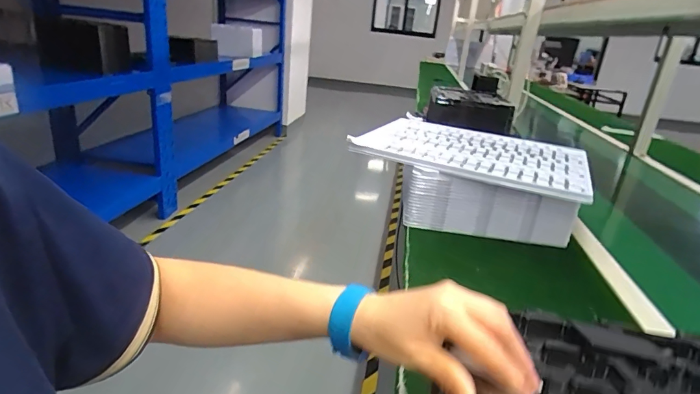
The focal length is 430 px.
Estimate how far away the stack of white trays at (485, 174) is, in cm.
84.9
